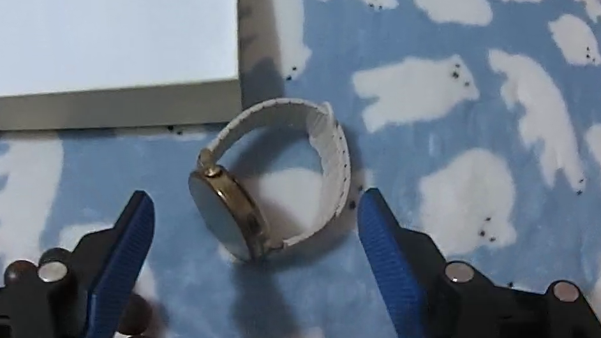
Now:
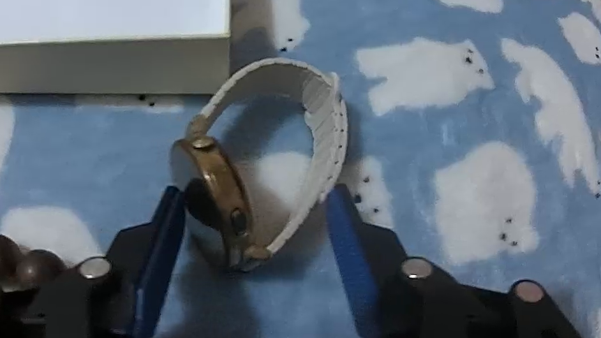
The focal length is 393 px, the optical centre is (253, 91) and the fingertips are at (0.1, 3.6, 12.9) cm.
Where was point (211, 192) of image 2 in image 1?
[227, 205]
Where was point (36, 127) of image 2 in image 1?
[83, 157]
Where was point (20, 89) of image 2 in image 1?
[66, 125]
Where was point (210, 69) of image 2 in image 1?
[226, 103]
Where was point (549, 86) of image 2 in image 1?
[534, 92]
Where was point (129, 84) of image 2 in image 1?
[159, 118]
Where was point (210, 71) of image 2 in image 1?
[226, 104]
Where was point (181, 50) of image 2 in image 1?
[199, 91]
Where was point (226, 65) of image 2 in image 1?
[238, 98]
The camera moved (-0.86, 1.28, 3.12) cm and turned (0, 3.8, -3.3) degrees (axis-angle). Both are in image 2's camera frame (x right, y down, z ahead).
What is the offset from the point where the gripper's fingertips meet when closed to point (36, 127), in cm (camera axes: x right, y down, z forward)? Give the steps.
Same point in image 1: (83, 157)
Lens distortion: noticeable, but triangulation still works here
Without the rotation = (83, 157) rotated by (0, -3.8, 3.3) degrees = (47, 148)
Parallax in y = 148 - 127 = 21 px
Pixels from centre = 148 - 91 = 57 px
Depth = (focal length * move down - pixels from centre * move ahead) / parallax = (393 * 1.28 - 57 * 3.12) / 21 = (503.04 - 177.84) / 21 = 325.2 / 21 = 15.5 cm
Right of the camera ~ -9.6 cm
Down from the camera ~ 1.6 cm
Offset = (right, down, depth) - fingertips = (-9.6, 1.6, 15.5) - (0.1, 3.6, 12.9) = (-9.7, -2.0, 2.6) cm
Is that point where the fingertips would close? no
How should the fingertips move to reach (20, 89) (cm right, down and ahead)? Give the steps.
Same point in image 1: (66, 125)
Lens distortion: too large to triangulate
Depth ~ 15.2 cm
Right of the camera ~ -10.3 cm
Down from the camera ~ -0.1 cm
Offset = (right, down, depth) - fingertips = (-10.3, -0.1, 15.2) - (0.1, 3.6, 12.9) = (-10.4, -3.7, 2.3) cm
Is that point where the fingertips would close? no
